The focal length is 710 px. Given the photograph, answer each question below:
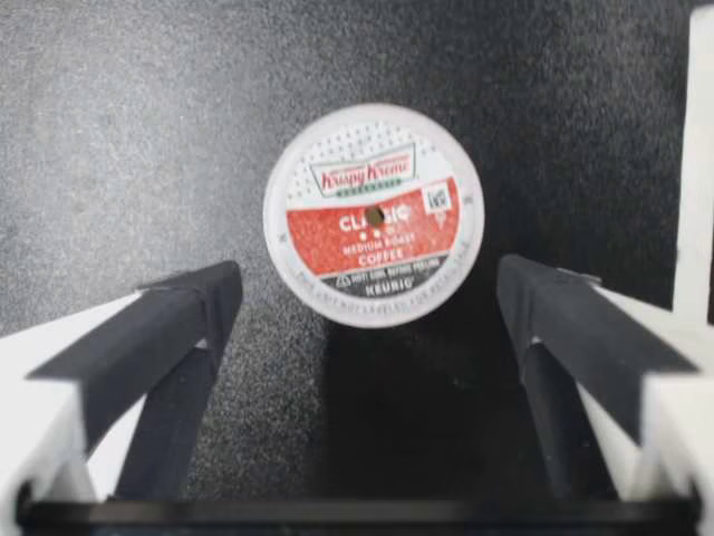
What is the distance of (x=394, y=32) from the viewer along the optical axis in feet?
0.66

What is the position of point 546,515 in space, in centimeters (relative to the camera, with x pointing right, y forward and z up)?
(1.6, 6.1, -2.0)

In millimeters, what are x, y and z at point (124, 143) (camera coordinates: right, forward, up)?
(-67, 207, 39)

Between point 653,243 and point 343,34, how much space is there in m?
0.10

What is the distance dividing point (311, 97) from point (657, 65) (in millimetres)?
95

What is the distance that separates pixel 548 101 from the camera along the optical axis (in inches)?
7.71

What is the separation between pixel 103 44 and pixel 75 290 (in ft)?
0.24

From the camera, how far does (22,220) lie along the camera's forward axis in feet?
0.69

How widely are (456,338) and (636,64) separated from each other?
0.295ft

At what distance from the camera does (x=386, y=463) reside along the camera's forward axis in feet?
0.65

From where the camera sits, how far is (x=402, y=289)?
163 mm

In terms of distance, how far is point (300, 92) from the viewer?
202 mm

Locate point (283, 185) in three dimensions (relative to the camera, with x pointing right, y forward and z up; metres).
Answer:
(-0.016, 0.166, 0.022)

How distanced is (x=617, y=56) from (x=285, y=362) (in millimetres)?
125

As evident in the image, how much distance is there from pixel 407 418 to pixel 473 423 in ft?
0.06

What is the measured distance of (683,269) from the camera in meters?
0.19

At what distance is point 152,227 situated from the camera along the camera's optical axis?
205mm

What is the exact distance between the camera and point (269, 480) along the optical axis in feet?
0.66
